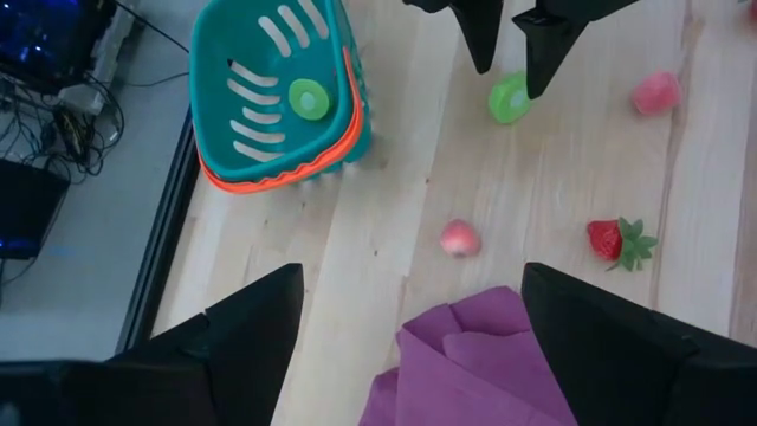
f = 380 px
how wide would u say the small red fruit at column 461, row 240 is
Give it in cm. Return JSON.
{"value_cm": 3.4}
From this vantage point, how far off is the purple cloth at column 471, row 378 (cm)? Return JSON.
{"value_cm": 25.2}
